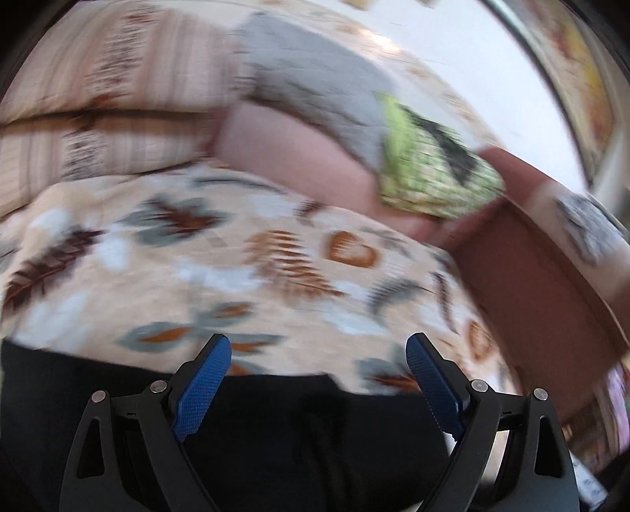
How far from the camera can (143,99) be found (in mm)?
227

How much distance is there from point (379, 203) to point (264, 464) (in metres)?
0.666

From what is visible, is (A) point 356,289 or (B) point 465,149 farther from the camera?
(B) point 465,149

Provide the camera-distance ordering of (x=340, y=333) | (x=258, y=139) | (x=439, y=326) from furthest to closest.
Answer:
(x=258, y=139), (x=439, y=326), (x=340, y=333)

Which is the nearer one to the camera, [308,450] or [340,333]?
[308,450]

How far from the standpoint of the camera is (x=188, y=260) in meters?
0.256

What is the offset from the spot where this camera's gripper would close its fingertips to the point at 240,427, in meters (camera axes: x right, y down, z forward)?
(-0.056, 0.085, 0.014)

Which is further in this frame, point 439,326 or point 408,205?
point 408,205

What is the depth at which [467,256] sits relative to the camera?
77.2 centimetres

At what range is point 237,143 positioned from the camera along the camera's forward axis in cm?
57.2

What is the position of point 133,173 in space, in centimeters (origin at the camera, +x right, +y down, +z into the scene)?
(-29.8, -14.7, 29.8)

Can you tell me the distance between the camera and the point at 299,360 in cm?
23.8

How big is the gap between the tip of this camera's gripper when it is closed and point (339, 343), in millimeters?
165

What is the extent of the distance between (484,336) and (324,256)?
18.42 inches

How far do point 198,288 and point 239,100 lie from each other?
1.764 ft

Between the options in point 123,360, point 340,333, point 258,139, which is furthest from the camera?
point 258,139

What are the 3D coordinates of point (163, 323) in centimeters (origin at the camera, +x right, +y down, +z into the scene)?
(-14.1, 5.4, 19.0)

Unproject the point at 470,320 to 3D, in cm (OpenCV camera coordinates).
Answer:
(38.4, 14.1, 51.8)

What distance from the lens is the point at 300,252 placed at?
1.247ft

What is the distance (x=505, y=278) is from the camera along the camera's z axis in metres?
0.600

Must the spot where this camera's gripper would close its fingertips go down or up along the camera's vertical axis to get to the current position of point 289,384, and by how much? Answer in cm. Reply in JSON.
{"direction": "down", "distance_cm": 7.1}

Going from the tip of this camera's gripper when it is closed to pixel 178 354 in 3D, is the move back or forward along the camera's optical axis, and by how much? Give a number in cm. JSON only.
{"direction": "forward", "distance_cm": 4.9}

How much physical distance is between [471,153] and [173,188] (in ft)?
2.767

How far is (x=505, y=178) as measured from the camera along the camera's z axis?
665mm

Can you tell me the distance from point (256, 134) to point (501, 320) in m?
0.864

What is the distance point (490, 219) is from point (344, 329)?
30.04 inches

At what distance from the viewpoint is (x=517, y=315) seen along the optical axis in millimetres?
517
